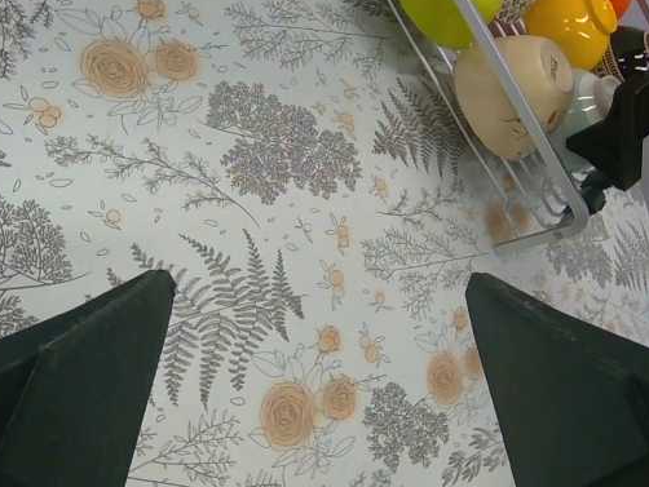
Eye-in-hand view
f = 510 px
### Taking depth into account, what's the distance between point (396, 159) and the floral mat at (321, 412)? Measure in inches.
about 8.4 inches

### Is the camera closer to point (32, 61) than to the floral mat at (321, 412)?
yes

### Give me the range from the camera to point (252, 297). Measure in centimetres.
about 32.3 centimetres

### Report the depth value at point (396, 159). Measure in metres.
about 0.430 metres

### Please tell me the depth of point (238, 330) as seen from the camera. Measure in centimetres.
about 31.2 centimetres

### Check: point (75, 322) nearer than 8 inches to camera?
yes

